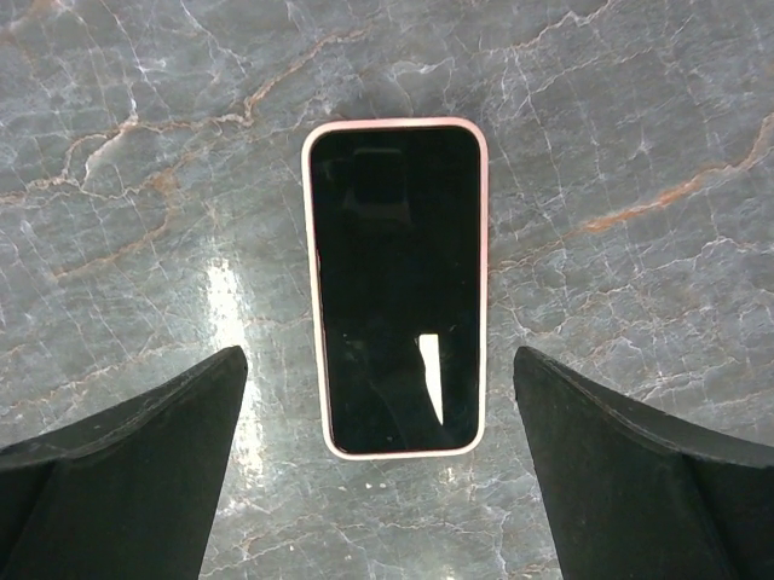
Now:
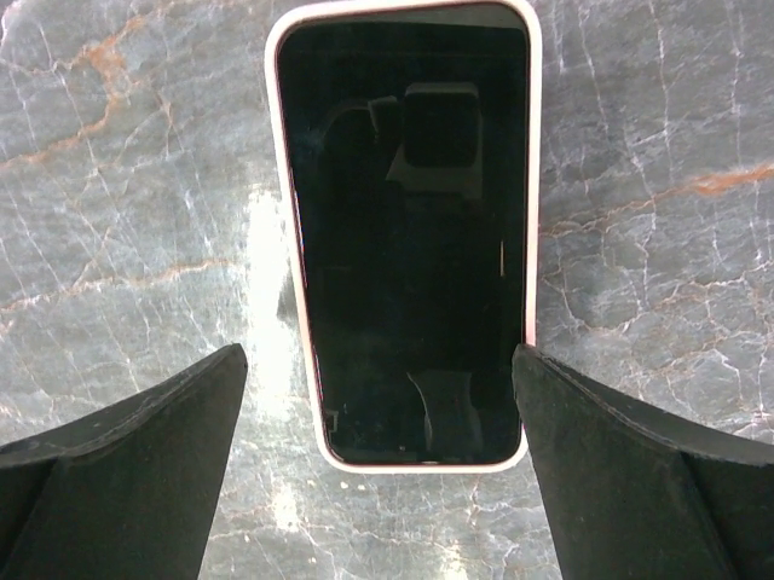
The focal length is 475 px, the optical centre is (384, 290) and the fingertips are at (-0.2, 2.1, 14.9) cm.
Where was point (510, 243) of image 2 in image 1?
[471, 280]
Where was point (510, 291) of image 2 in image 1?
[469, 316]
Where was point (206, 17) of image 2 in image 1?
[239, 149]
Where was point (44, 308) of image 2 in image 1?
[113, 376]
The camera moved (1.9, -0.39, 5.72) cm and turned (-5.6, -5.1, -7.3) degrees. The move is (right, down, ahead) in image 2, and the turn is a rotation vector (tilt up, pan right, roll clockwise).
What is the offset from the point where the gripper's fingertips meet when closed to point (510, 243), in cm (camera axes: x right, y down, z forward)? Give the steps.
In image 1: (471, 280)
Lens distortion: small, but the parallax is too slight for a reliable depth
Depth by eye: about 14.5 cm
Right of the camera = (x - centre x) * depth / focal length = (510 - 384) * 14.5 / 475 = 3.8 cm
Down from the camera = (y - centre y) * depth / focal length = (243 - 290) * 14.5 / 475 = -1.4 cm
Offset = (right, down, depth) - fingertips = (3.8, -1.4, 14.5) - (-0.2, 2.1, 14.9) = (4.0, -3.5, -0.4) cm
Between the fingers? no
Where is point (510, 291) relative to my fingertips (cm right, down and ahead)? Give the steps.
In image 1: (469, 316)
Lens distortion: small, but the parallax is too slight for a reliable depth
Depth by eye: about 15.1 cm
Right of the camera = (x - centre x) * depth / focal length = (510 - 384) * 15.1 / 475 = 4.0 cm
Down from the camera = (y - centre y) * depth / focal length = (291 - 290) * 15.1 / 475 = 0.0 cm
Offset = (right, down, depth) - fingertips = (4.0, 0.0, 15.1) - (-0.2, 2.1, 14.9) = (4.2, -2.1, 0.2) cm
Between the fingers? no
